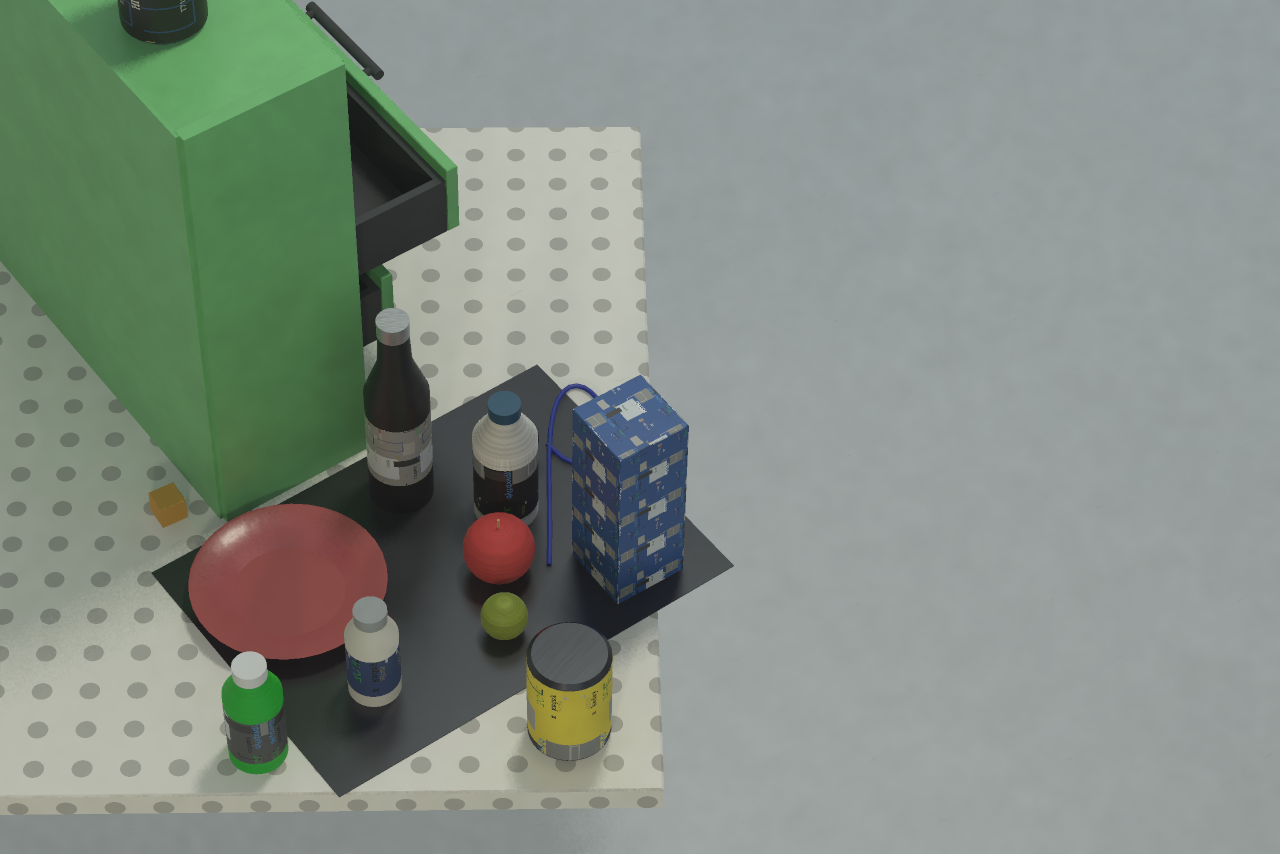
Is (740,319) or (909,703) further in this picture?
(740,319)

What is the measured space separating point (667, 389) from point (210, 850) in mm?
882

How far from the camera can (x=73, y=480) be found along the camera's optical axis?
3203 mm

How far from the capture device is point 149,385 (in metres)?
3.168

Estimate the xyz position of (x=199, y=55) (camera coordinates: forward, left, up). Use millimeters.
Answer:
(2871, 368, 310)

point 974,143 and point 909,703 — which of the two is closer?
point 909,703

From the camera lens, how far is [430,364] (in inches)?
130.14

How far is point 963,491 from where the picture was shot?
428.2 cm

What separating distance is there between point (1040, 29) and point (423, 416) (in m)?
1.980

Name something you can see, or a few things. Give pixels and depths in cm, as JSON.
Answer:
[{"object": "bottle", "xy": [398, 421], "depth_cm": 308.4}]

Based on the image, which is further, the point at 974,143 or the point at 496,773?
the point at 974,143

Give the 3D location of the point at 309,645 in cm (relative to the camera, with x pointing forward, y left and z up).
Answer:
(306.2, 29.4, -19.4)

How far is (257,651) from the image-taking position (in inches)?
120.11

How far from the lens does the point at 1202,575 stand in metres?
4.200

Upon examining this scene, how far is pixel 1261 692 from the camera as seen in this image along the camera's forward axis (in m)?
4.085

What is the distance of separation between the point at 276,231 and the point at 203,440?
254mm

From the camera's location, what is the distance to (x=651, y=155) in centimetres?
466.3

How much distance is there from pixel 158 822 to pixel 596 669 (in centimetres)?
115.5
